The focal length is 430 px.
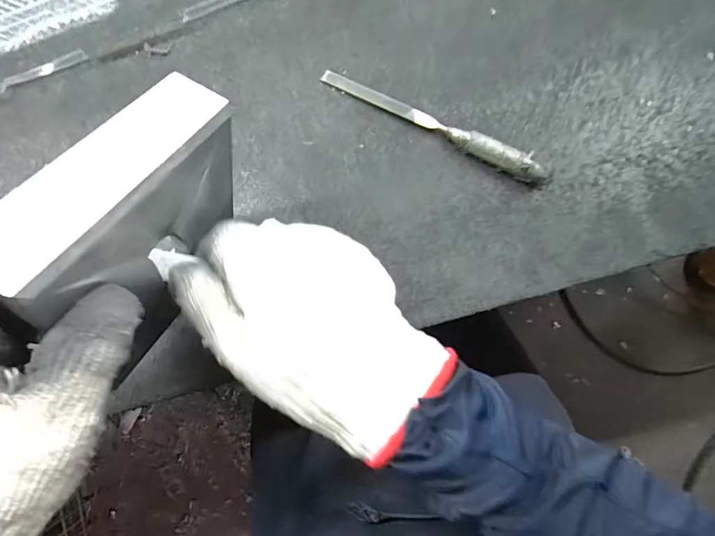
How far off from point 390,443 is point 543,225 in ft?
0.667

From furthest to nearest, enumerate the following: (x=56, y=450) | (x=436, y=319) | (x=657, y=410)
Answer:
(x=657, y=410), (x=436, y=319), (x=56, y=450)

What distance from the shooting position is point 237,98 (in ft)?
1.047

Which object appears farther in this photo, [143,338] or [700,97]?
[700,97]

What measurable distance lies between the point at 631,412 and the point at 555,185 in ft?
3.762

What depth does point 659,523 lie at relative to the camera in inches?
8.11

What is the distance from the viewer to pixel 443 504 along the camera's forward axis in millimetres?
212

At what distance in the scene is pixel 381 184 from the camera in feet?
1.044

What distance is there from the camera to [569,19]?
1.081 feet

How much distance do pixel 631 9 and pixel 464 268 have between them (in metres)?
0.223

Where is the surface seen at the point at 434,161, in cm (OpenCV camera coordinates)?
(5.5, -7.8, 32.1)

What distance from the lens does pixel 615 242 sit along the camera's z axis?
318 millimetres

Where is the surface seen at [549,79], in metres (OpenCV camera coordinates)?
(0.140, -0.139, 0.330)

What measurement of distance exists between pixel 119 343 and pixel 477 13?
1.091ft

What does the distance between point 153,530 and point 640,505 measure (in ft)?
3.682

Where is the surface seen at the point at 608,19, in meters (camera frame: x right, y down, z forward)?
(0.180, -0.181, 0.330)

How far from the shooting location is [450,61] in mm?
328

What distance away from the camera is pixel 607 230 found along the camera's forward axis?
0.319 metres

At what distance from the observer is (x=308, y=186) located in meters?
0.320

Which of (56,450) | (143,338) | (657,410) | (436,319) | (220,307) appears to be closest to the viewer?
(56,450)

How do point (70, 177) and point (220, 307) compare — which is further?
point (220, 307)

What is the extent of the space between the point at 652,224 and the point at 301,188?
24.9 cm

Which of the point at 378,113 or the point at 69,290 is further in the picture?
the point at 378,113
